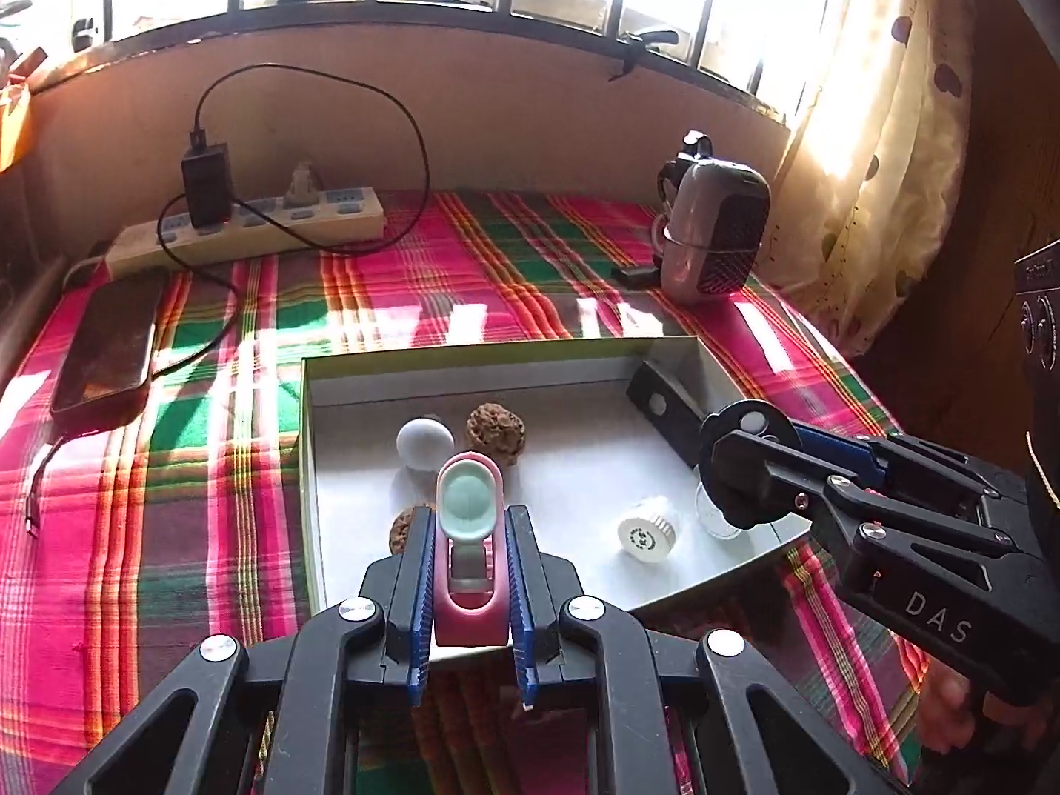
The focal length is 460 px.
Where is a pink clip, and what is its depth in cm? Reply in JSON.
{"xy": [469, 598], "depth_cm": 10.1}
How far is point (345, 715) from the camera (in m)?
0.056
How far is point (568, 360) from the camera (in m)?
0.257
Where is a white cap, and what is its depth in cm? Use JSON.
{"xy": [646, 530], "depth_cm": 18.2}
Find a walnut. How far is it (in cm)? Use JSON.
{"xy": [494, 430], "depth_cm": 20.5}
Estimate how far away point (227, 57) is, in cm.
30.0
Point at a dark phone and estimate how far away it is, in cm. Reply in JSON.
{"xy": [103, 384], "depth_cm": 21.0}
